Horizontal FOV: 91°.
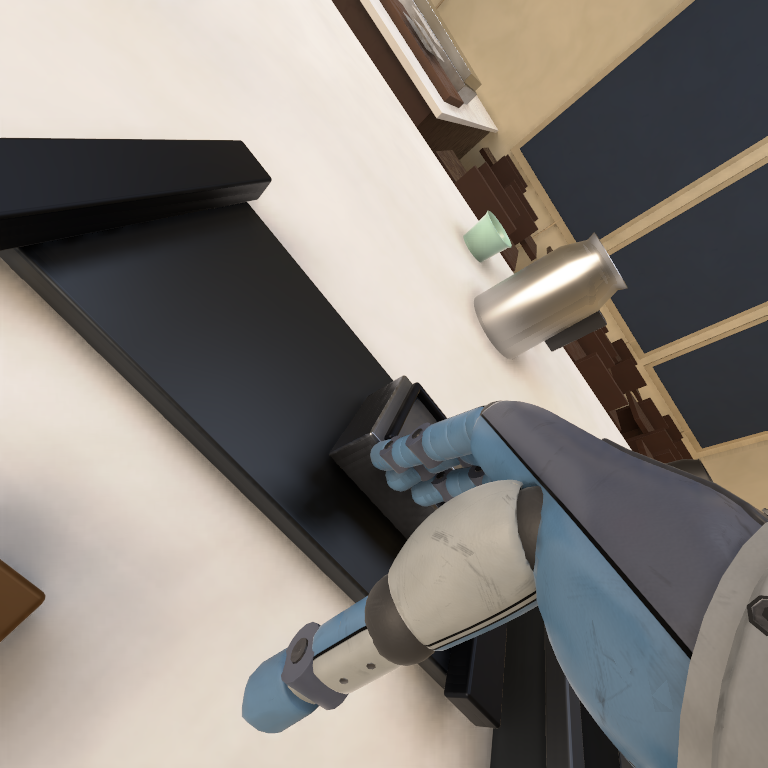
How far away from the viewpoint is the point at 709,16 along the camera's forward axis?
2.884 m

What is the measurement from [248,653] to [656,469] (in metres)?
0.160

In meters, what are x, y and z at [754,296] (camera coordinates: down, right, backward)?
(-0.849, 3.596, -3.670)

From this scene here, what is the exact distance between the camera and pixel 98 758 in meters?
0.111

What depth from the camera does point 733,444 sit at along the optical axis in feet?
14.697

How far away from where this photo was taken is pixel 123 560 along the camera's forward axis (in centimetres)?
13.4

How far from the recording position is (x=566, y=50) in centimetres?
325.3

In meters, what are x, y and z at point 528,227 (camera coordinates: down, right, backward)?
(-1.101, 1.017, -2.661)

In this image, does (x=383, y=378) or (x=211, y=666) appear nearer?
(x=211, y=666)

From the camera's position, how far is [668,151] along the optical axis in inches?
131.67

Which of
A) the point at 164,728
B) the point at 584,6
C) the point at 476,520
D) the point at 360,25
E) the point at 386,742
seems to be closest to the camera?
the point at 476,520

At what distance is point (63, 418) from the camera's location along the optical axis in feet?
0.458

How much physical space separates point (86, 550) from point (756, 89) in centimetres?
481.7

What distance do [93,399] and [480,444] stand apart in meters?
0.149

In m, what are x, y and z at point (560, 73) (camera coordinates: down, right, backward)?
(-2.742, 1.558, -3.339)

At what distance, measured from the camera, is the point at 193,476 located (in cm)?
16.4

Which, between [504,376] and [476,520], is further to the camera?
[504,376]

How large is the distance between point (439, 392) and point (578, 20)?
4396 mm

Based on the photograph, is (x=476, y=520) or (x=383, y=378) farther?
(x=383, y=378)

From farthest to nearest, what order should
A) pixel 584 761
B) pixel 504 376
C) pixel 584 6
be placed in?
1. pixel 584 6
2. pixel 504 376
3. pixel 584 761

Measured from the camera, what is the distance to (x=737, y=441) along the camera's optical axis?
4427 mm

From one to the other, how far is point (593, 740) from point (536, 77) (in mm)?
4526

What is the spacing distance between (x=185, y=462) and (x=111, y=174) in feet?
0.413
